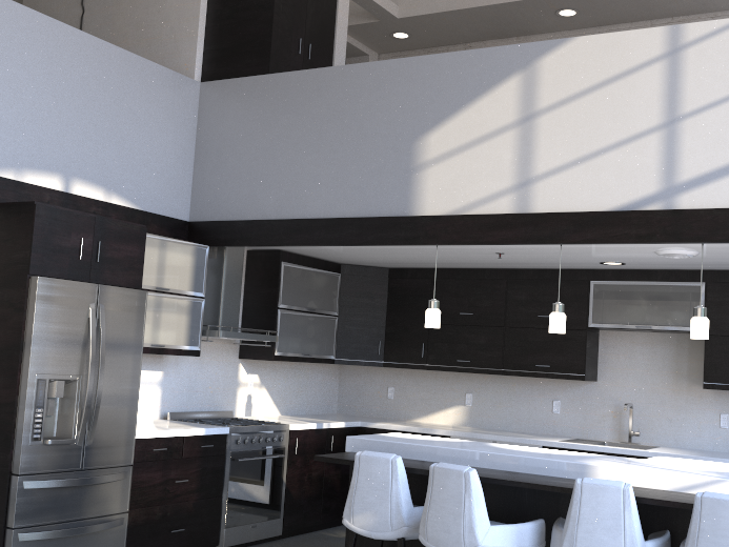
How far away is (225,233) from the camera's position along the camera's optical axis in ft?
22.9

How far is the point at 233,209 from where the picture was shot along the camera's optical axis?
701cm

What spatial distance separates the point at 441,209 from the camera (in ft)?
20.0

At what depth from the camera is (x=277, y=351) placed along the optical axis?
25.0ft

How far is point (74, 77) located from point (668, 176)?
3.87 meters

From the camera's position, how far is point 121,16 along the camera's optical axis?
25.7ft

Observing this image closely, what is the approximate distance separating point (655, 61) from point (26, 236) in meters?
3.76

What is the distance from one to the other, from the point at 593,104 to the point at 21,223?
3.42 m

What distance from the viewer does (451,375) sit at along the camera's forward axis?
27.8ft

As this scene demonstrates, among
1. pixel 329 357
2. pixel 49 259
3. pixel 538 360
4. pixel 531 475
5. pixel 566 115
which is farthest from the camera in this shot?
pixel 329 357

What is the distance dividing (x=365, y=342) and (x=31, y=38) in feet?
12.8

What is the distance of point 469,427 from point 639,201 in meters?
3.39

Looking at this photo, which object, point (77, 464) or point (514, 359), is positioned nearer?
point (77, 464)

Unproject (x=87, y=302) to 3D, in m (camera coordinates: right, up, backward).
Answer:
(-1.61, -0.17, -5.48)

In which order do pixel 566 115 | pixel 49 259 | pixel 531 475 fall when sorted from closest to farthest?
pixel 531 475
pixel 49 259
pixel 566 115

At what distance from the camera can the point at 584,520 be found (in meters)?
4.26

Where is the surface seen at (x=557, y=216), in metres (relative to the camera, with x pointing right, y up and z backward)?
(1.17, 0.35, -5.66)

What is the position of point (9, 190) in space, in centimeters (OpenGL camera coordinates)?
(-218, 51, -580)

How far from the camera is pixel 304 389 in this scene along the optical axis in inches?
339

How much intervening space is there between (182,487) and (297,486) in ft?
4.41

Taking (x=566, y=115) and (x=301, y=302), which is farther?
(x=301, y=302)

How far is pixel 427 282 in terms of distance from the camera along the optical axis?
27.4 ft
